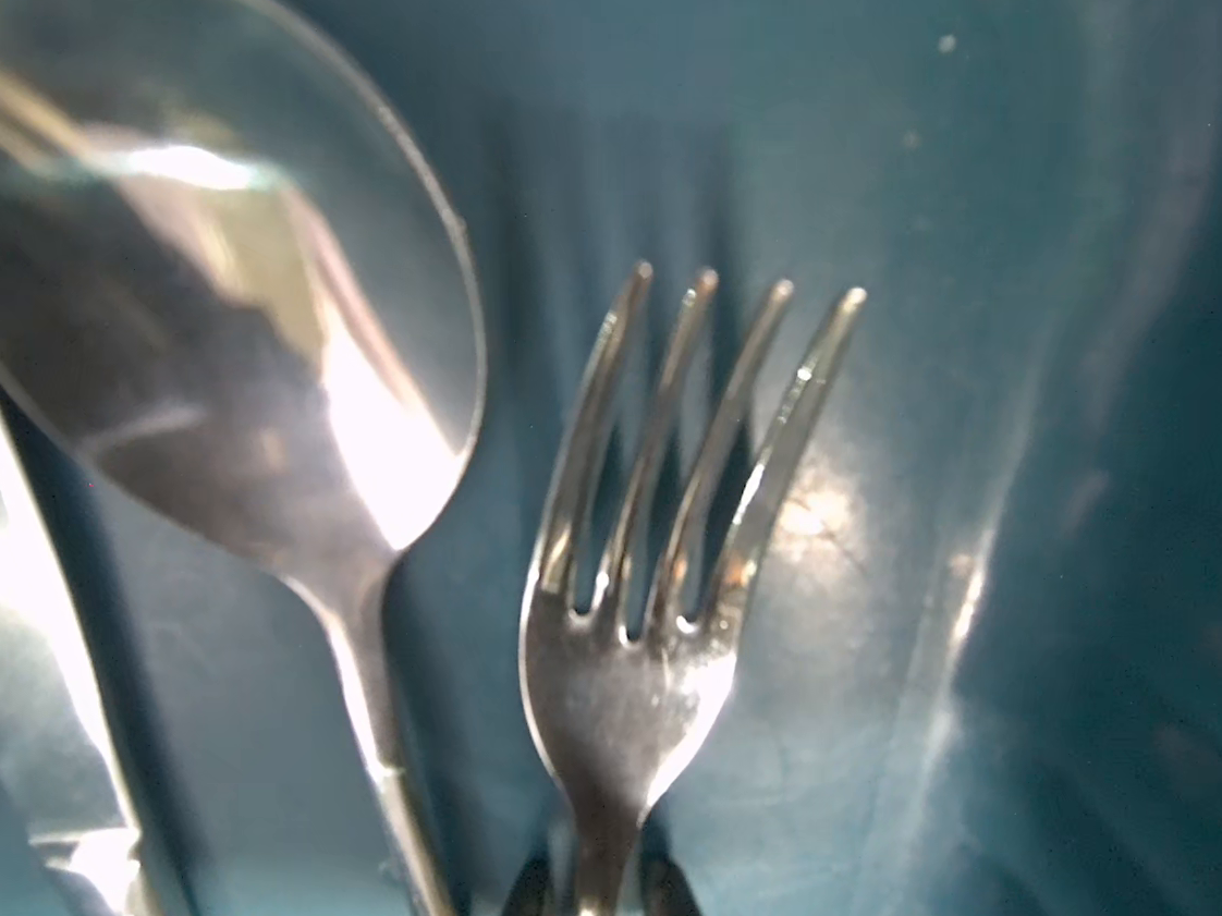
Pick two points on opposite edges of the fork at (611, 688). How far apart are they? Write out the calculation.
Real span ~ 2.3 cm
Edges: (520, 659), (715, 721)
Span in pixels = sqrt((715 - 520)**2 + (721 - 659)**2) = 205 px
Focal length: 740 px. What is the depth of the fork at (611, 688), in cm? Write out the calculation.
Distance = focal length * real span / span in pixels = 740 * 2.3 / 205 = 8.3 cm
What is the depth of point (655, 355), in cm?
6.4
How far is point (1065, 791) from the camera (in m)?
0.08
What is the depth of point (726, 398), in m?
0.07
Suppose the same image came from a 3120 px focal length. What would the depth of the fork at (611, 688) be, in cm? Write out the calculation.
Distance = focal length * real span / span in pixels = 3120 * 2.3 / 205 = 35.0 cm
